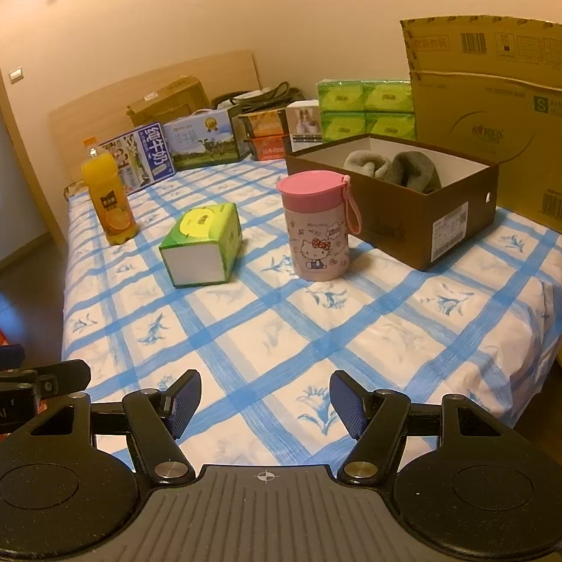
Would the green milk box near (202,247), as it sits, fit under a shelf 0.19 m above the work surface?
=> Yes.
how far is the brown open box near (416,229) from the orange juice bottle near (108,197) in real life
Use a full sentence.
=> The real-world distance between the orange juice bottle near (108,197) and the brown open box near (416,229) is approximately 0.654 m.
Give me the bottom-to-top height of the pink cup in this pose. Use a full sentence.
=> The pink cup stands 0.134 m high.
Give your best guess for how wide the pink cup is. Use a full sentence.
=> To grasp the pink cup, the gripper must open about 0.104 m.
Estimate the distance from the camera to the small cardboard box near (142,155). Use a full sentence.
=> The z-distance from the camera to the small cardboard box near (142,155) is 1.052 m.
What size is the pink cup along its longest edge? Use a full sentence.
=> The physical length of the pink cup comes to roughly 0.158 m.
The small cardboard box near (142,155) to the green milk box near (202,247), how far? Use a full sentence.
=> The small cardboard box near (142,155) and the green milk box near (202,247) are 0.820 m apart.
